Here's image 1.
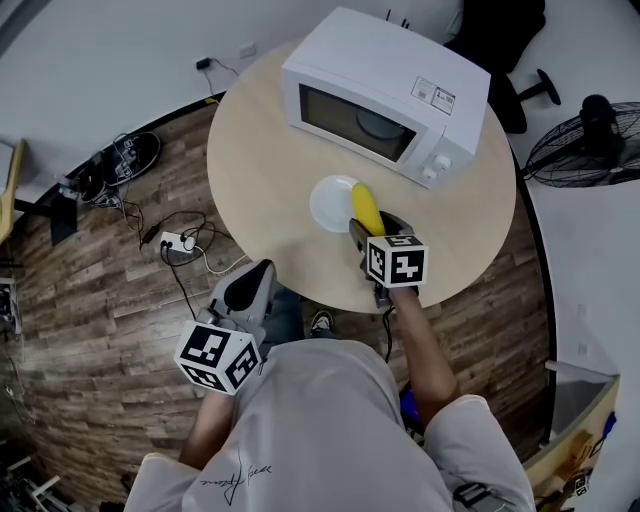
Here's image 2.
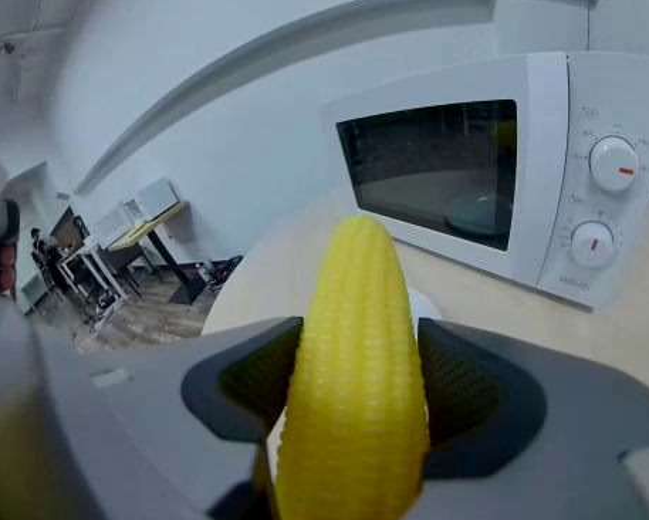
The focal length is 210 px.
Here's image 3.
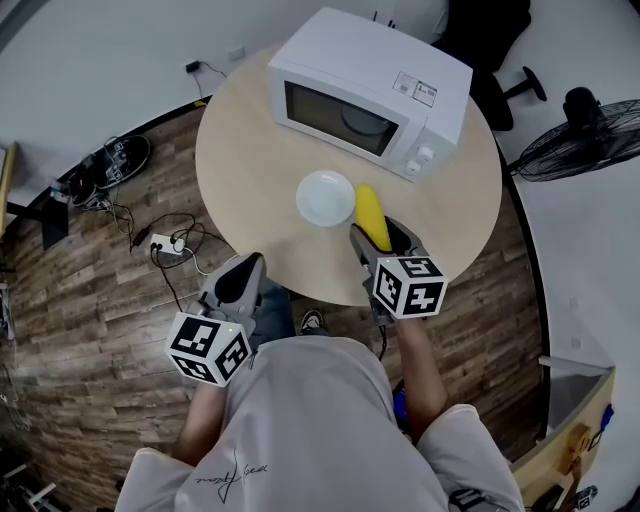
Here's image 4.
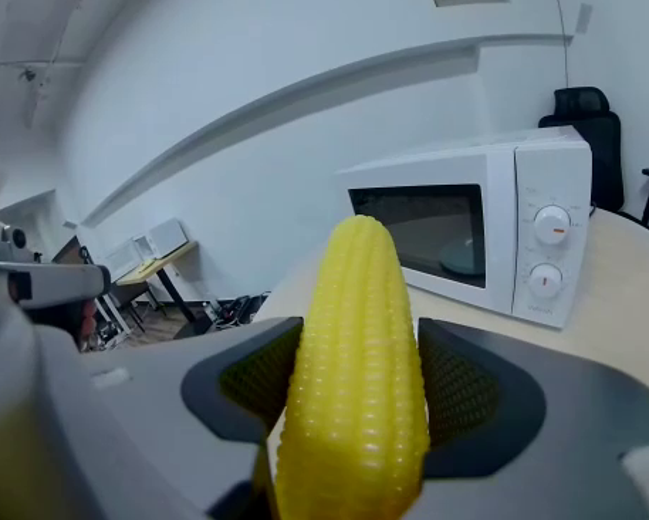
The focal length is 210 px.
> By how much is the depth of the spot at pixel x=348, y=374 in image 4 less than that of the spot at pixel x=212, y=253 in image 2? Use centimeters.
203.0
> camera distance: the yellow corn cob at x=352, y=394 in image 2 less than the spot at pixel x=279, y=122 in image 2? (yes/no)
yes
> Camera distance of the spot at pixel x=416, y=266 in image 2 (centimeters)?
31.2
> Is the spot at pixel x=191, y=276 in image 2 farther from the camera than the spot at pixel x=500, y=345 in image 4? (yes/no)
yes
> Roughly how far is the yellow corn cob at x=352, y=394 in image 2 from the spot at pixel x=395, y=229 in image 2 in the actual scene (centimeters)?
31.4
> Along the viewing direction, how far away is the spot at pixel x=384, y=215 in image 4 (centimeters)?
37.8
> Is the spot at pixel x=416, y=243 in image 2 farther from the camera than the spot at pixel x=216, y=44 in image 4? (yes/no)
no
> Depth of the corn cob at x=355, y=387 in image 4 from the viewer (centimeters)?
6.8
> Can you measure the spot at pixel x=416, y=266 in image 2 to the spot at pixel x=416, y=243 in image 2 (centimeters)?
3.7
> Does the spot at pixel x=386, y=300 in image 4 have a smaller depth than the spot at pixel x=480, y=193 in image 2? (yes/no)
yes
